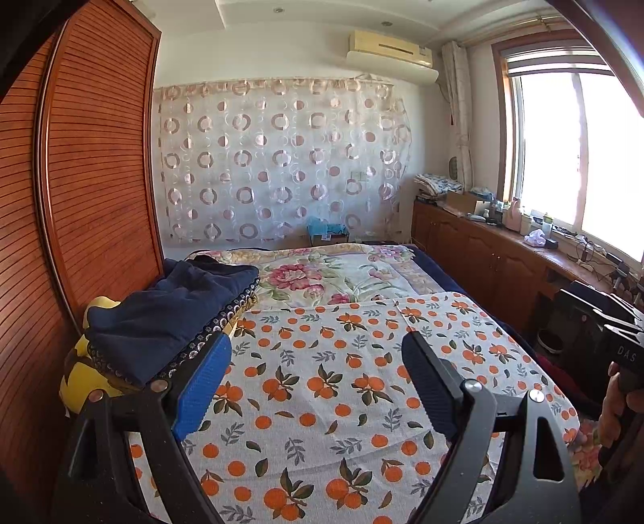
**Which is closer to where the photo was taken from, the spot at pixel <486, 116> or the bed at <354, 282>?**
The closer one is the bed at <354, 282>.

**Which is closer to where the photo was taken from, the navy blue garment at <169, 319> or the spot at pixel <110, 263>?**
The closer one is the navy blue garment at <169, 319>.

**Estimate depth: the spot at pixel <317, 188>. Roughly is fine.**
About 206 cm from the camera.

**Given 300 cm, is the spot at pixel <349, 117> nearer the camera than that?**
Yes

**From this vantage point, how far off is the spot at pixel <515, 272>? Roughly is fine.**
Looks like 114 cm.

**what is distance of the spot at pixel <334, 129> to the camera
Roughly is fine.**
About 186 cm from the camera.

